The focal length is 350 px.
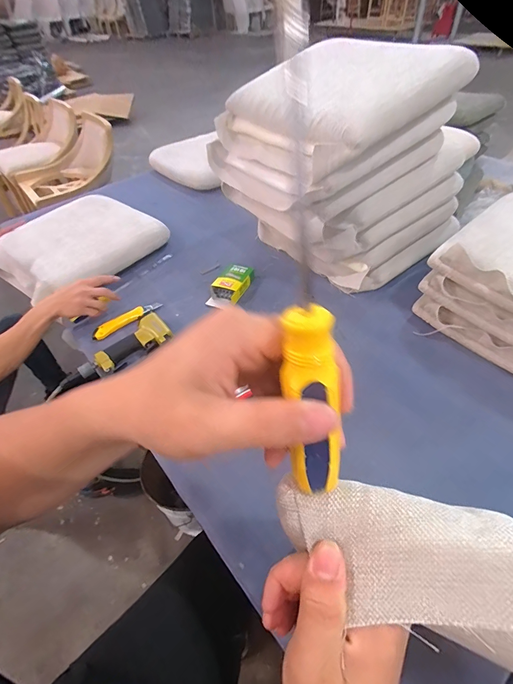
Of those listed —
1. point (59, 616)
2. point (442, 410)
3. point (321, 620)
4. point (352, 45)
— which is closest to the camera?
point (321, 620)

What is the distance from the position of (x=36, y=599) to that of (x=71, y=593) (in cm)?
12.1

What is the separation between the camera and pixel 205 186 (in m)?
1.502

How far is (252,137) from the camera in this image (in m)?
0.862

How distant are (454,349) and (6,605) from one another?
5.373 feet

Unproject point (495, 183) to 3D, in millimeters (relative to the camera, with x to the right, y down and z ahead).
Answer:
(1099, -728, 1590)

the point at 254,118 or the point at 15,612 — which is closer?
the point at 254,118

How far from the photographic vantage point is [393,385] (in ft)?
2.365

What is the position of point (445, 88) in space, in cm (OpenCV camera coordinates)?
(38.0, -51.0, 69.5)

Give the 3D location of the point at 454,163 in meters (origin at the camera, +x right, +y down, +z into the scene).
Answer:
(0.509, -0.459, 0.888)

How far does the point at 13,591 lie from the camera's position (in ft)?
4.001

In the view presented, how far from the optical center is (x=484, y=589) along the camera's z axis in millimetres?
164

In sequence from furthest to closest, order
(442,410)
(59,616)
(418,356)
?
1. (59,616)
2. (418,356)
3. (442,410)

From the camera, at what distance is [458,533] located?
0.565 feet

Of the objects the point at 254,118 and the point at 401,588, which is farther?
the point at 254,118

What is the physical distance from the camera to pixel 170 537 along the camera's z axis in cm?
124.8

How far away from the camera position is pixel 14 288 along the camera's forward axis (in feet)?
4.034

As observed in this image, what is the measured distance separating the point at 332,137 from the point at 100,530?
147.3 centimetres

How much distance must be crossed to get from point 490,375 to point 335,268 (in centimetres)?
45.0

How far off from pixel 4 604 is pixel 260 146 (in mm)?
1679

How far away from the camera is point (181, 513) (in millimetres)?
1019

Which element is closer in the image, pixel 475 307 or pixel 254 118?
pixel 475 307

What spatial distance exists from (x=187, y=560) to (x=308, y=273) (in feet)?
2.523
